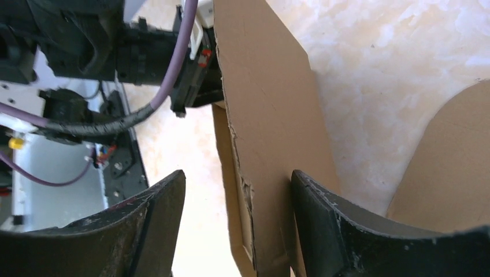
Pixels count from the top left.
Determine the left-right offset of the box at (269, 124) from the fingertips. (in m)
Right 0.018 m
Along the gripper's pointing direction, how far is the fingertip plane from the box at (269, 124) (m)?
0.022 m
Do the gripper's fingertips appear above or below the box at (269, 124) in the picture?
Below
